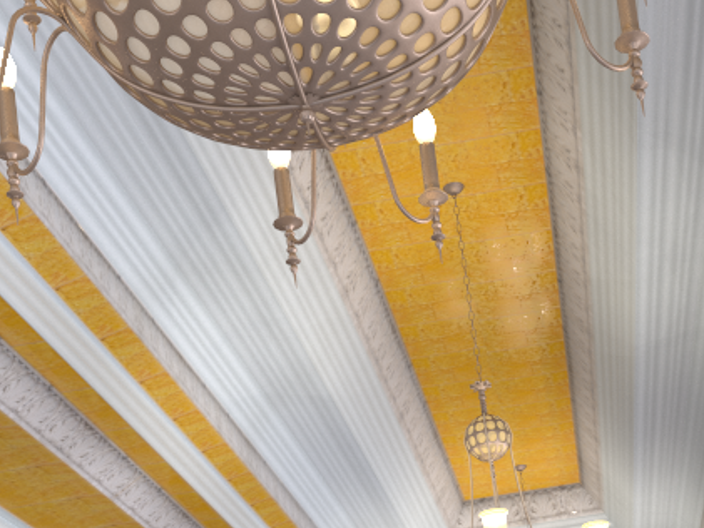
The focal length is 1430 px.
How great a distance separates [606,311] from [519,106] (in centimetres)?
145

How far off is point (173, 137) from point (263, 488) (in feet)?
8.97

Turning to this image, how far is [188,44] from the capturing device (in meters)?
2.25

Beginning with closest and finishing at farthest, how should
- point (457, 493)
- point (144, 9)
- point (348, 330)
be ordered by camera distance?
1. point (144, 9)
2. point (348, 330)
3. point (457, 493)

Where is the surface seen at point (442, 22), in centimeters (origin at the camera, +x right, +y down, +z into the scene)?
(14, -33, 230)

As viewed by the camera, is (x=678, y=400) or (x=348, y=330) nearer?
(x=348, y=330)

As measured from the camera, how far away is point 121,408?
19.7 feet

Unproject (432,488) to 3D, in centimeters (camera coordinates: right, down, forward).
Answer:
(53, 148, 989)

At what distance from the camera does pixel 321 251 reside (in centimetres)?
675

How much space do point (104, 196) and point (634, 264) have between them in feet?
7.71

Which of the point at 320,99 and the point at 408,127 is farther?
the point at 408,127

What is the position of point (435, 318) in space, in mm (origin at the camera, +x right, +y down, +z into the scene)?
(442, 279, 7967)

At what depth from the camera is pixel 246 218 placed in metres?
5.97

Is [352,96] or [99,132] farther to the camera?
[99,132]

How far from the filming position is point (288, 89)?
2298mm

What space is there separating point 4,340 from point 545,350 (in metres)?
3.94

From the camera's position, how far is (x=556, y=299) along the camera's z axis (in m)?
7.91

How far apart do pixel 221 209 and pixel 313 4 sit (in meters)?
3.63

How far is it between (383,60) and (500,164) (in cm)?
442

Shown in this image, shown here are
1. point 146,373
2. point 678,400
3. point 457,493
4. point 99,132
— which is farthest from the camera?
point 457,493

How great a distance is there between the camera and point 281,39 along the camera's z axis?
2213mm

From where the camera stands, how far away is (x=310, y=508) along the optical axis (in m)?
8.60

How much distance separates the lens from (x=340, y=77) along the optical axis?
2291 mm
